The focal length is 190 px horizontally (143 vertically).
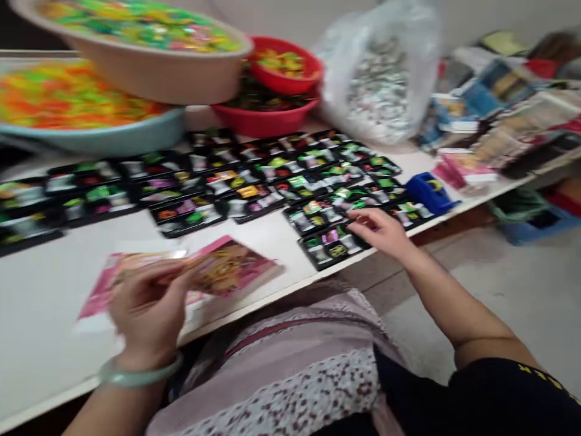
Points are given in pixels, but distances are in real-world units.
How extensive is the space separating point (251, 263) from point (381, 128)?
61.4 cm

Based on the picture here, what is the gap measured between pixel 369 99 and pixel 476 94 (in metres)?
0.33

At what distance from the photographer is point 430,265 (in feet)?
0.80

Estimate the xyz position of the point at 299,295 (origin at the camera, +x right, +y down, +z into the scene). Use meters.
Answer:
(0.023, 0.233, 0.449)

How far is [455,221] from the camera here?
29.65 inches

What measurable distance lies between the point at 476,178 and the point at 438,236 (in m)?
0.64

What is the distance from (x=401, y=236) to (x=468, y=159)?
1.594 feet

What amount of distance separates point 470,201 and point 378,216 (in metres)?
0.43

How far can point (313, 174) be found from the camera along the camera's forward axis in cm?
51.3

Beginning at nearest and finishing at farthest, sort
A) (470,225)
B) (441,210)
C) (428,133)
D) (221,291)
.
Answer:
(221,291) < (441,210) < (428,133) < (470,225)

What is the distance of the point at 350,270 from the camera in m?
0.99

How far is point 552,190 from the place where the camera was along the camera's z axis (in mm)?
924

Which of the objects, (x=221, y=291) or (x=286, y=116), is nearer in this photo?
(x=221, y=291)

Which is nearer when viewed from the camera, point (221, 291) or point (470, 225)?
point (221, 291)

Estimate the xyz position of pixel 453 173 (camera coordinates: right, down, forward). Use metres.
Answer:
(0.478, -0.175, 0.473)

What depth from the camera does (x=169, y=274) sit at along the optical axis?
0.27 meters

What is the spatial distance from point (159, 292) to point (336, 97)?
2.182 ft

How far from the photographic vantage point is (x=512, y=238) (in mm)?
998

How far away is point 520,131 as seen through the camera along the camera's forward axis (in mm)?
382

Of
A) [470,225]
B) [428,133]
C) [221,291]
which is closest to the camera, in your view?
[221,291]

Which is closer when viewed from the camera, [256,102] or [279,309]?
[279,309]

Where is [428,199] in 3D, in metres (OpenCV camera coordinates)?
(0.351, -0.063, 0.424)

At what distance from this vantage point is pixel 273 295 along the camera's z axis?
36.0 centimetres
